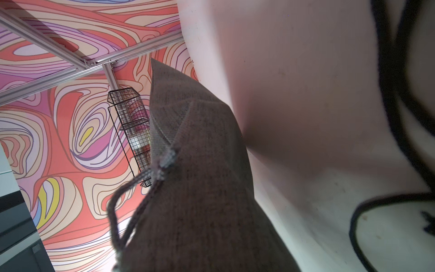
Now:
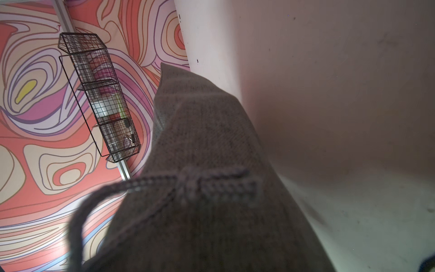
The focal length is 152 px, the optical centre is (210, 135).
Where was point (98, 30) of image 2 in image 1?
[134, 83]
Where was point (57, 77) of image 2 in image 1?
[106, 123]
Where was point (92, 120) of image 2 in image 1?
[129, 153]
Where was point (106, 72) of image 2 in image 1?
[140, 113]
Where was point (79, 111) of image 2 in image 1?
[120, 146]
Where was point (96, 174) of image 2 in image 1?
[133, 200]
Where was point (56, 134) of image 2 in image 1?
[105, 167]
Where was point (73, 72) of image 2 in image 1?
[117, 117]
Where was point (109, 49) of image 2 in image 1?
[141, 95]
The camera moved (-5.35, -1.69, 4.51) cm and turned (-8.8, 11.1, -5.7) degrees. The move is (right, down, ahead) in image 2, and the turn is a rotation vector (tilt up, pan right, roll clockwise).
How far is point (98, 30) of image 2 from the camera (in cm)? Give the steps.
Same point in image 1: (134, 83)
Lens distortion: small, but non-square pixels can throw off triangulation
Estimated depth ≈ 56.2 cm
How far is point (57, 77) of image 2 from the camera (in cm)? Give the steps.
Same point in image 1: (106, 123)
Lens distortion: small
Corrected for the turn = (106, 123) rotated by (8.8, -11.1, 5.7) degrees = (54, 80)
Disparity in x = 54 - 57 = -3 px, too small to triangulate
Estimated depth ≈ 55.4 cm
